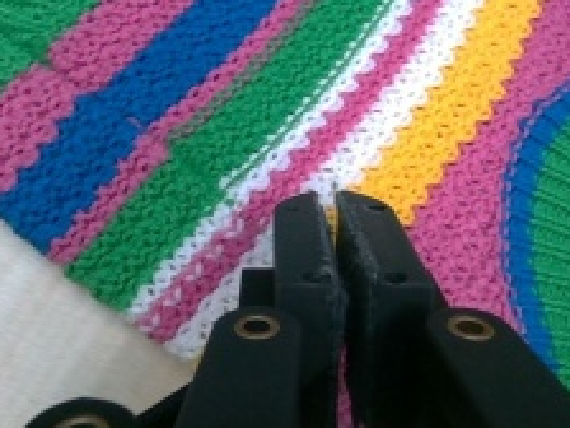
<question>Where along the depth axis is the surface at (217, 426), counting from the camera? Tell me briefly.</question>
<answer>About 53 millimetres from the camera.</answer>
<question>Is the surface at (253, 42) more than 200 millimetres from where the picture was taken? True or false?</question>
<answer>False</answer>
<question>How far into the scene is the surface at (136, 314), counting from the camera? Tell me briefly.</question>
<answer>Its depth is about 109 millimetres.</answer>
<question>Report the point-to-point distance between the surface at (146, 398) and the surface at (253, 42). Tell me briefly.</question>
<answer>About 79 millimetres.</answer>
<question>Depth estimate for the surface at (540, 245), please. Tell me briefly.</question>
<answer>Roughly 121 millimetres from the viewpoint.</answer>
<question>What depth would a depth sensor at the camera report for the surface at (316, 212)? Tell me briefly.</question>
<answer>It's 91 millimetres away.</answer>
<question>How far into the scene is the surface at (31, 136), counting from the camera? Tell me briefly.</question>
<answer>112 millimetres or so.</answer>
